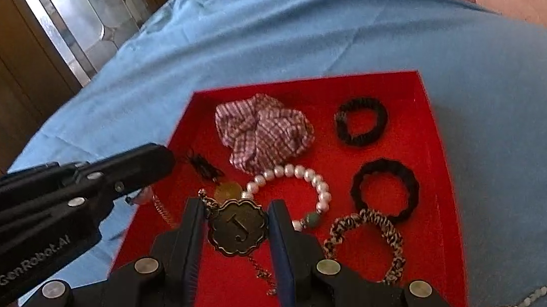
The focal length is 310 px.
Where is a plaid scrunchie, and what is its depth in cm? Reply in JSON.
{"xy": [264, 133], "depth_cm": 26.0}
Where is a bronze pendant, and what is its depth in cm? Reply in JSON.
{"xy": [239, 226], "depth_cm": 11.9}
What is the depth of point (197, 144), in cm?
31.6
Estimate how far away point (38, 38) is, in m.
0.756
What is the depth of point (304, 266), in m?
0.077
